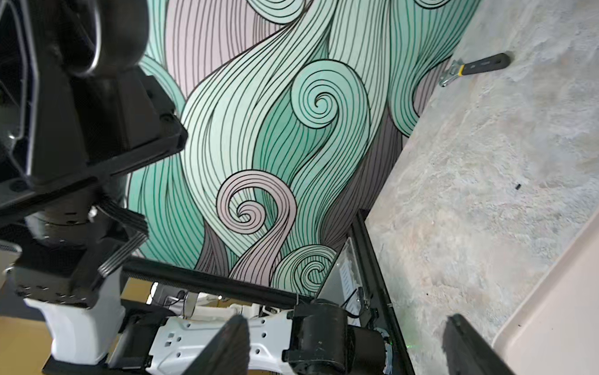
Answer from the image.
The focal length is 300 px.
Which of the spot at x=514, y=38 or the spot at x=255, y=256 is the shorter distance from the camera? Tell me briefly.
the spot at x=514, y=38
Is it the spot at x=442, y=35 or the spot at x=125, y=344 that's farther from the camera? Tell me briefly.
It would be the spot at x=442, y=35.
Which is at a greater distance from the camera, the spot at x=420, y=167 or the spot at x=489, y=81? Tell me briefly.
The spot at x=420, y=167 is the more distant one.
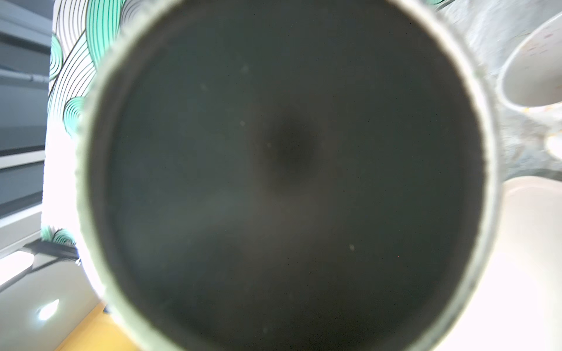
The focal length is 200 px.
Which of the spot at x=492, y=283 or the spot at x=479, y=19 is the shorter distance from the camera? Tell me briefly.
the spot at x=492, y=283
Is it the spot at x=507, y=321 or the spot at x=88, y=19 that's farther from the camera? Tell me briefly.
It would be the spot at x=88, y=19.
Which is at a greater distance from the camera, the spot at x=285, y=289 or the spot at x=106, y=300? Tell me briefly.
The spot at x=106, y=300 is the more distant one.
